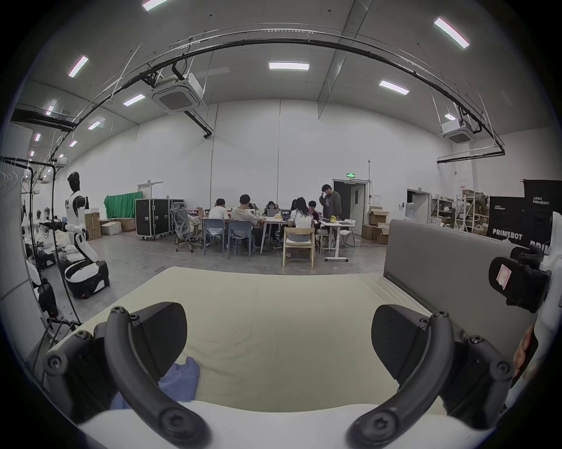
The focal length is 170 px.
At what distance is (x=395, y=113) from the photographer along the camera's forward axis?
5.150 meters

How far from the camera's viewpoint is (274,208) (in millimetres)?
4826

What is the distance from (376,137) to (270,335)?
7.744 metres

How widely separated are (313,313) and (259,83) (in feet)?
21.627

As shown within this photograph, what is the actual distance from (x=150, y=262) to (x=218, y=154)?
4698 mm

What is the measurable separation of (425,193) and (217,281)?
9.506m

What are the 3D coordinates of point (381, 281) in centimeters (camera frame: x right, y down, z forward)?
(83.1, 46.9, 117.4)

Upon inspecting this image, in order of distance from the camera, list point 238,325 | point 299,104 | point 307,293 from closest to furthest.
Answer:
1. point 238,325
2. point 307,293
3. point 299,104

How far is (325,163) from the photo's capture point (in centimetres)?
582.7

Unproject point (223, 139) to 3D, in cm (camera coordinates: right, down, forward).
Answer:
(-224.7, -333.9, 565.8)

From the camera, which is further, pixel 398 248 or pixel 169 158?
pixel 169 158

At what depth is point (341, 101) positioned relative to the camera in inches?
206.79

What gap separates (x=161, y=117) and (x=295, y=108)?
245.23 inches

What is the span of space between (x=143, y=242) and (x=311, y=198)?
589.4cm

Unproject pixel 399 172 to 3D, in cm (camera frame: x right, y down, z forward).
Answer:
(516.6, -230.0, 588.8)

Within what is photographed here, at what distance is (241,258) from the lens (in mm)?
3292

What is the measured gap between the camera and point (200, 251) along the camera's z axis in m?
3.566

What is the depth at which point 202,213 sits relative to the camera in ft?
13.423

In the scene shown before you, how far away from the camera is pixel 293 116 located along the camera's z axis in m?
5.572

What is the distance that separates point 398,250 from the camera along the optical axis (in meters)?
1.113

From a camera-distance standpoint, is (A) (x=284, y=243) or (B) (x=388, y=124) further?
(B) (x=388, y=124)

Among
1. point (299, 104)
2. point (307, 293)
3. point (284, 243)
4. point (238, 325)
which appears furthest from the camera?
point (299, 104)
